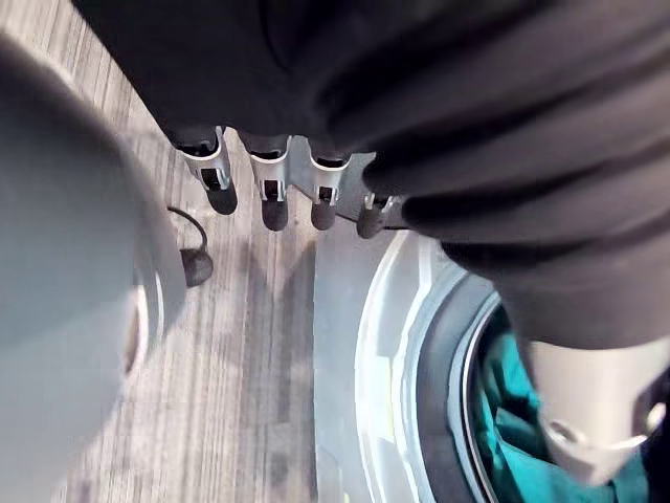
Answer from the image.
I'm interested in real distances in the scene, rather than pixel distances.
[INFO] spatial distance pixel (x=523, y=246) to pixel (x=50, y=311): 14 centimetres
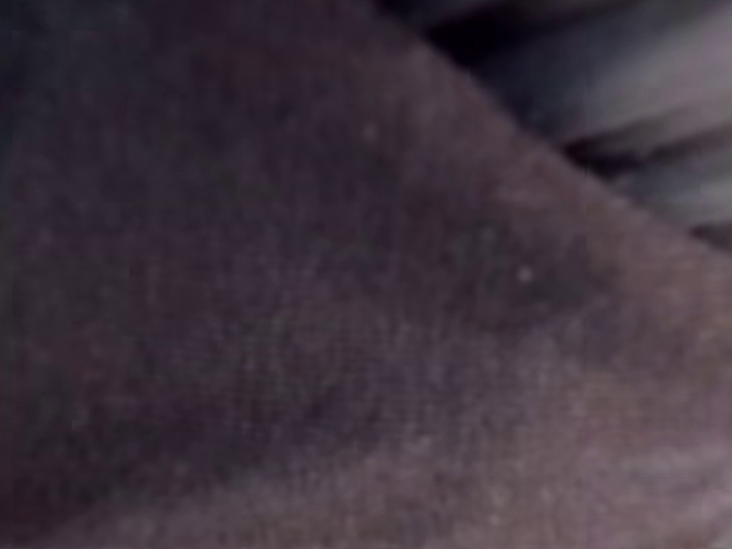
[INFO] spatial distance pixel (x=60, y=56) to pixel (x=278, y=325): 4 centimetres
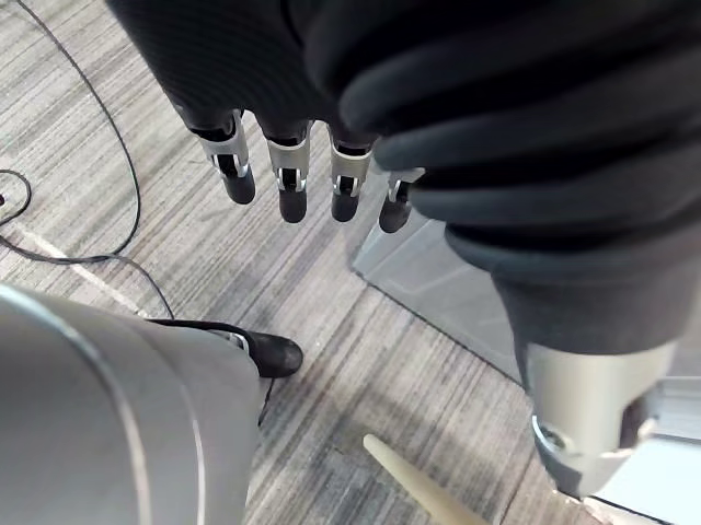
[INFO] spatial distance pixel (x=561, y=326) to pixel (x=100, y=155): 70 centimetres
